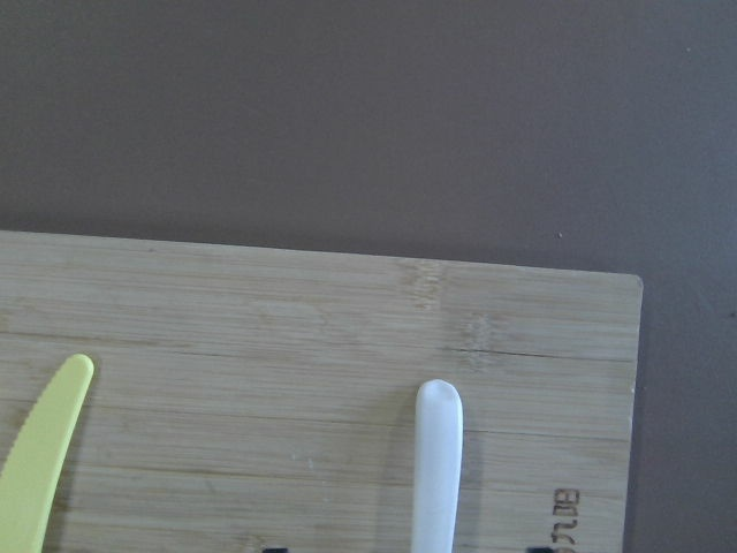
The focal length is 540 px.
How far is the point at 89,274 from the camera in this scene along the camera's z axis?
19.9cm

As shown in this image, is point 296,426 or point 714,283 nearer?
point 296,426

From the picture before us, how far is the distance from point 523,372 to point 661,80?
5.29 inches

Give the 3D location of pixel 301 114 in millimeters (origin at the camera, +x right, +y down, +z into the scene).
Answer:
(-27, -67, 217)

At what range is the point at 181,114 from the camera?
215mm

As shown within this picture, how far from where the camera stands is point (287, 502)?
200mm

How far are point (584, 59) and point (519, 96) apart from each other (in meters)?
0.031

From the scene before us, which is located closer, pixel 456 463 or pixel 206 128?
pixel 456 463

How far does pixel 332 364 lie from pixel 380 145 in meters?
0.090

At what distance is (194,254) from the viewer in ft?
0.656

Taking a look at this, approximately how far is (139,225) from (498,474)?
0.170 meters

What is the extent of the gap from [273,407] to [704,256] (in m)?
0.184

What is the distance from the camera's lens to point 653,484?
0.718 feet

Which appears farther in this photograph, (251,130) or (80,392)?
(251,130)

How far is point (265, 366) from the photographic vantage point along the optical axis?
20.0 centimetres

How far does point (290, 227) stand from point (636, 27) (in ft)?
0.540

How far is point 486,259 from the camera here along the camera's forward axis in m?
0.219

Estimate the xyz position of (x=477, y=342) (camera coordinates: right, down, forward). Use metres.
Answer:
(0.041, 0.024, 0.203)

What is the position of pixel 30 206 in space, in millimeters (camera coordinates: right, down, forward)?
(-135, -29, 213)

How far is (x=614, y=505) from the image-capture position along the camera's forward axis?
0.669 ft

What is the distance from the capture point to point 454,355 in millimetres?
203
